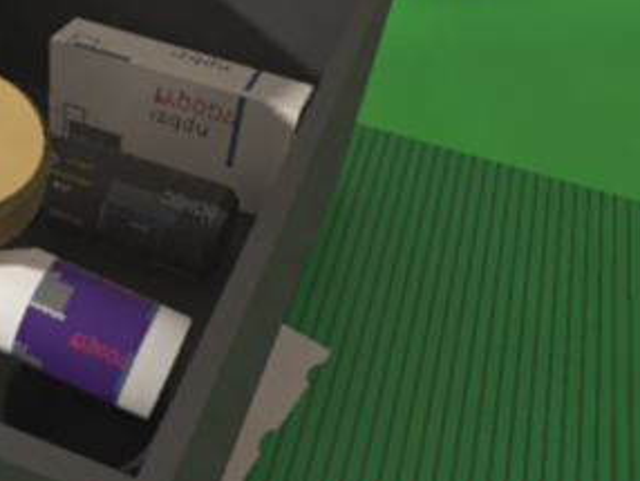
camera range to the bottle located at (66, 321) - 32.7 centimeters.
measured depth of pixel (258, 52) - 56.7 centimeters.
pixel (166, 303) depth estimate - 51.7 centimeters.
lens-to-pixel (327, 16) distance - 53.6 centimeters.
Distance (the bottle located at (66, 321), pixel (327, 16)) - 29.7 centimeters.
